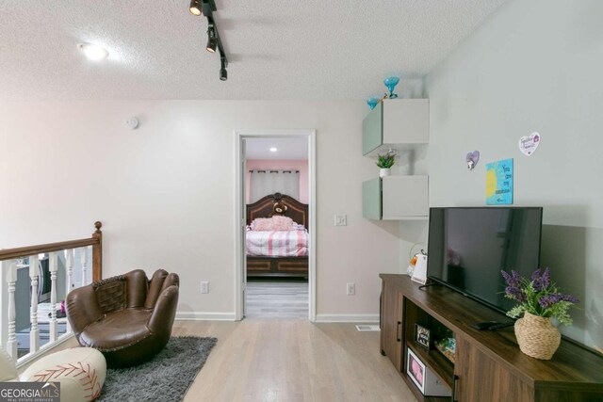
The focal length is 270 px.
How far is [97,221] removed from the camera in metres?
3.03

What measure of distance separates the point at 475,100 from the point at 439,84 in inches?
20.8

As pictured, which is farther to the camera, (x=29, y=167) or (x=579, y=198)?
(x=29, y=167)

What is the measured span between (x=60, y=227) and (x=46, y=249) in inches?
35.4

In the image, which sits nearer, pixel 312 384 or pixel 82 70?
pixel 312 384

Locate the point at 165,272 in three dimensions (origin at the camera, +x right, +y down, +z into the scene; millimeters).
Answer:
(-1313, 690, 2637)

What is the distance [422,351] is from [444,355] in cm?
13

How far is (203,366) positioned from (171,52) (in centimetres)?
247

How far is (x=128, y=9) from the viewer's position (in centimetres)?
164

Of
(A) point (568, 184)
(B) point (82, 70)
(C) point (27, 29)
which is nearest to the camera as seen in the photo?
(A) point (568, 184)

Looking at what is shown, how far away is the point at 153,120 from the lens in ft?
9.98

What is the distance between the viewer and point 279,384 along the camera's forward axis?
1.95 meters

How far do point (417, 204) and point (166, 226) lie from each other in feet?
8.61

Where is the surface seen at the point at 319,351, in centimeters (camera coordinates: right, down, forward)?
(16, 132, 240)

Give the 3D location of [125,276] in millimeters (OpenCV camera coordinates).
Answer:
(-1655, 710, 2576)

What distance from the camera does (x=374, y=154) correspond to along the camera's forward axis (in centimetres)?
292

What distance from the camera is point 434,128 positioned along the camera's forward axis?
2303mm

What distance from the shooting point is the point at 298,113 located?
304 cm

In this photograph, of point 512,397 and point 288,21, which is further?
point 288,21

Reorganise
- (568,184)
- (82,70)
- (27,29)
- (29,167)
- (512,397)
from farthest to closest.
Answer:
1. (29,167)
2. (82,70)
3. (27,29)
4. (568,184)
5. (512,397)

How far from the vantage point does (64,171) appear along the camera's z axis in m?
3.05

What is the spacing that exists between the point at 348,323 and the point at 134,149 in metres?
3.05

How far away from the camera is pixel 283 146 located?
527 cm
